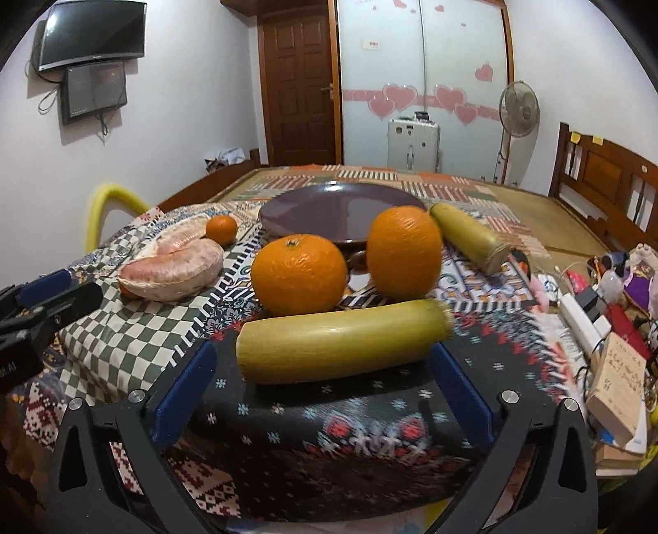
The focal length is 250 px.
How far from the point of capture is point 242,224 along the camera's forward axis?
324 mm

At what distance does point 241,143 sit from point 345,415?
2.719 meters

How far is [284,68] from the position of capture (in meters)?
2.074

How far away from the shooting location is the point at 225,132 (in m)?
1.957

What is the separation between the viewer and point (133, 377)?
5.05 inches

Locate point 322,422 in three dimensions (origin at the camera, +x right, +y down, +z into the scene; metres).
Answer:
(0.000, 0.074, 0.109)

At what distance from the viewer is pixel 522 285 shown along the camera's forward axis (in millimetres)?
184

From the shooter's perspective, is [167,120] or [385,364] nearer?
[385,364]

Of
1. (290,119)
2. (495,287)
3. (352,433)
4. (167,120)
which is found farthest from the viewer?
(290,119)

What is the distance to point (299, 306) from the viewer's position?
0.486 feet

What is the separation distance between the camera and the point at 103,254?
31.4 cm

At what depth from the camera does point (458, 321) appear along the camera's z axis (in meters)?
0.162

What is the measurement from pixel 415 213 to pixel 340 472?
0.168m

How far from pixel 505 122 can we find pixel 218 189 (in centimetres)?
178.7

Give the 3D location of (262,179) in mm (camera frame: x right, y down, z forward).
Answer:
(-292, -461, 1183)

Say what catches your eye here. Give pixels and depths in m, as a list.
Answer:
- purple plate (313, 206): 0.323 m

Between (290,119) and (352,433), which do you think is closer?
(352,433)

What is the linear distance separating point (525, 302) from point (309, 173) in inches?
47.04
